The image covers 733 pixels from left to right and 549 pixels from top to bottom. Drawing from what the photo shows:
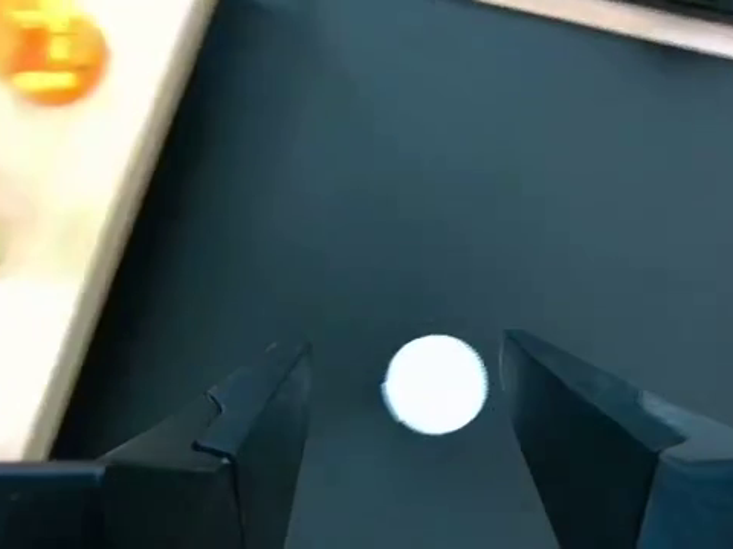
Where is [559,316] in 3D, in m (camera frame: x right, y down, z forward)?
(0.076, 0.017, 0.196)

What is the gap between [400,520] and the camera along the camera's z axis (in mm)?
190

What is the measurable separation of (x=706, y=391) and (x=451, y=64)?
6.56 inches

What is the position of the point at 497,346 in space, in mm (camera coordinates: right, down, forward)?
(51, 29, 196)

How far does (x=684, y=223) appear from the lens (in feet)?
0.649

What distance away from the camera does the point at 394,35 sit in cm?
21.5

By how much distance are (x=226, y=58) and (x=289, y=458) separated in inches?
7.59

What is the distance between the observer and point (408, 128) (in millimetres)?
210

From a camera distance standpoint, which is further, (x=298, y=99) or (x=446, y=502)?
(x=298, y=99)

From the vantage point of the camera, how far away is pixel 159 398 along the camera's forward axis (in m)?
0.201

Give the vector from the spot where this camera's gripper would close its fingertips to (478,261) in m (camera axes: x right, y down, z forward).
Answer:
(0.034, -0.023, 0.092)

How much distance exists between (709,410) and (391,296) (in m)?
0.129

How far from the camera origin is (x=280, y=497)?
0.251 ft

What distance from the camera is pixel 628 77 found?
0.207 m

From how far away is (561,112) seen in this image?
8.15 inches

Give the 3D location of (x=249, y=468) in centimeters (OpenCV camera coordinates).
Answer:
(-1.4, 2.4, 6.1)

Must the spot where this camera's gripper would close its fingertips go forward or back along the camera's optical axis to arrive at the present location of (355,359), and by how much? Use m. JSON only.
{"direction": "forward", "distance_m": 0.090}

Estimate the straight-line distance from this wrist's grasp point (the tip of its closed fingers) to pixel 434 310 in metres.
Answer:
0.092

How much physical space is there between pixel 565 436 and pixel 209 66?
0.208 metres

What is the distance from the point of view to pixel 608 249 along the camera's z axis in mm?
198

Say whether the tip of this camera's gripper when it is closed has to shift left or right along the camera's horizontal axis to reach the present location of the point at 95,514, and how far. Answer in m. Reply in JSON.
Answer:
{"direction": "left", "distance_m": 0.031}

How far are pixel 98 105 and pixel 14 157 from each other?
3.4 centimetres

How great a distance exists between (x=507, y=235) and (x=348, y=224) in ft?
0.213
